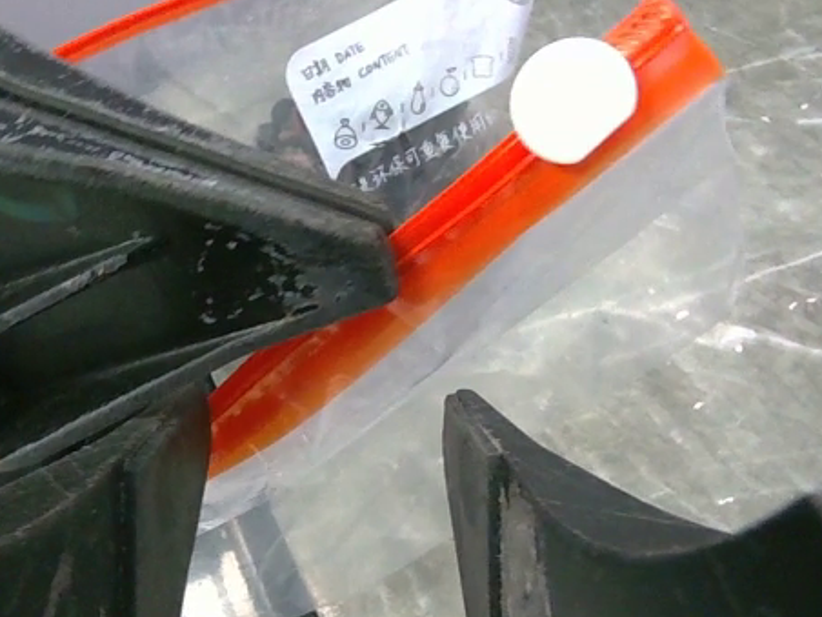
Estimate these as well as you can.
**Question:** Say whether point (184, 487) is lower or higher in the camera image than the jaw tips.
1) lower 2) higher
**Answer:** 1) lower

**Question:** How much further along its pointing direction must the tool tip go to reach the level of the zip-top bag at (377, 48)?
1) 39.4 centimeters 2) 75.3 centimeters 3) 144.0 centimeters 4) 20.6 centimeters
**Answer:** 4) 20.6 centimeters

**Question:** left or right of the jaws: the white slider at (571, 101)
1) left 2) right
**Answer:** 2) right

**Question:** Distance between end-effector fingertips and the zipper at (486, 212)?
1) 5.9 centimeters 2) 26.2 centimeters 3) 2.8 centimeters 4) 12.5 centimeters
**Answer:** 1) 5.9 centimeters

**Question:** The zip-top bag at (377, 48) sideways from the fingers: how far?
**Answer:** 1.3 centimeters right

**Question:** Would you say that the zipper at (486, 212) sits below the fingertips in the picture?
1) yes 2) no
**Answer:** 2) no

